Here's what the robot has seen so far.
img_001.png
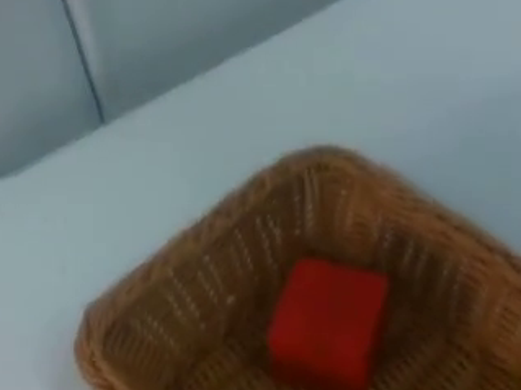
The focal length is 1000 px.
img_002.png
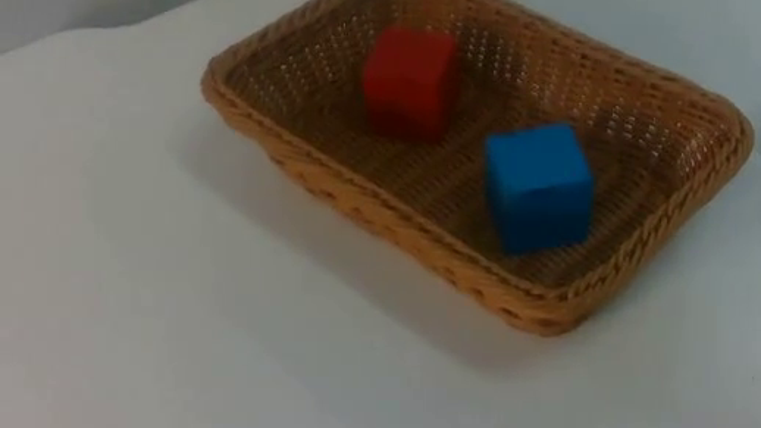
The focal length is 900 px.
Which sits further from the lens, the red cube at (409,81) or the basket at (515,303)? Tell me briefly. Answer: Looks like the red cube.
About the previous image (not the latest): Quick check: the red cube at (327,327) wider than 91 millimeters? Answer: No
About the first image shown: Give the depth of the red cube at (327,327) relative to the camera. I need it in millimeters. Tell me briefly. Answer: The depth is 482 millimeters.
